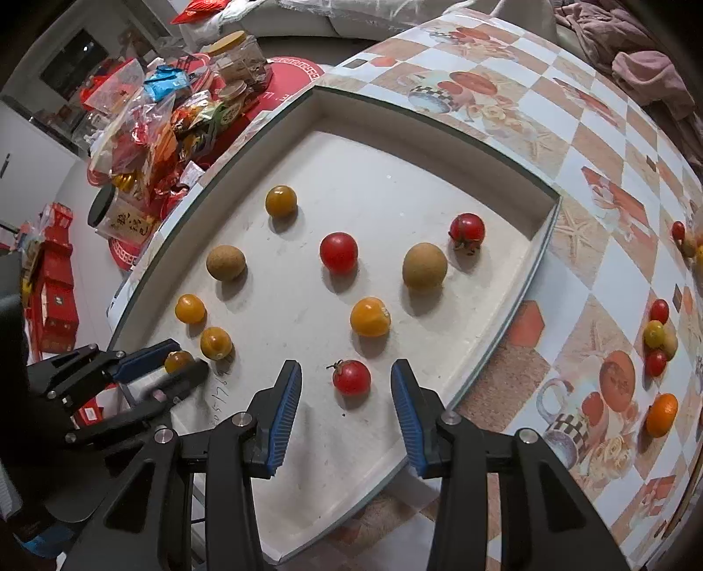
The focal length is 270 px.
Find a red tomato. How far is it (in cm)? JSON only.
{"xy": [351, 376], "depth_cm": 13.8}
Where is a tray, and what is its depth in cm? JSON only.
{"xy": [538, 245], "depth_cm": 12.4}
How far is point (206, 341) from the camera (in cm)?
15.3
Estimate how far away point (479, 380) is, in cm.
14.2
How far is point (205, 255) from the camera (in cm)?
19.4
